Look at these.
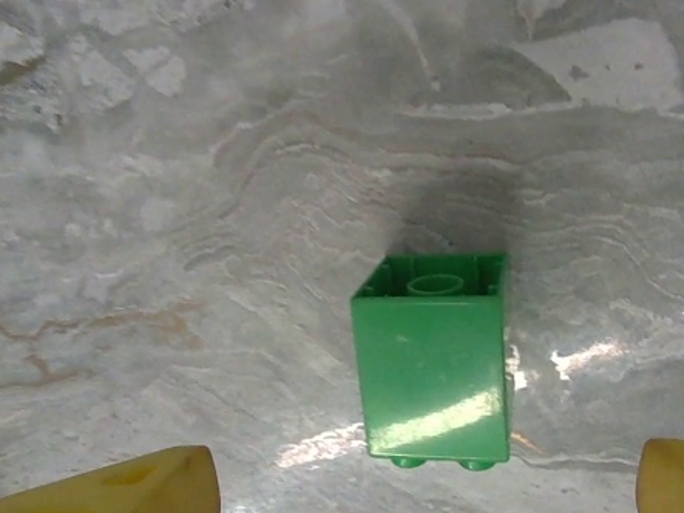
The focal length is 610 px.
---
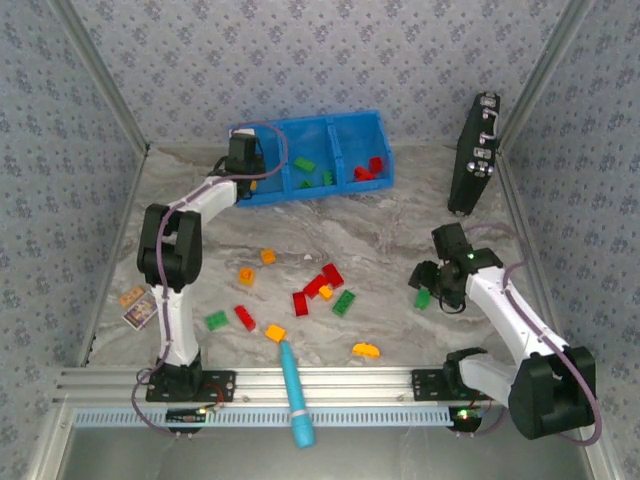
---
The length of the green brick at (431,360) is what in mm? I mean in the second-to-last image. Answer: Around 49 mm.
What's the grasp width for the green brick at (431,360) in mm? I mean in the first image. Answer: Around 32 mm.
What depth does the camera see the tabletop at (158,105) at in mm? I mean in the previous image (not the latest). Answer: Around 155 mm.
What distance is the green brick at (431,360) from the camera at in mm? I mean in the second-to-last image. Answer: Around 127 mm.
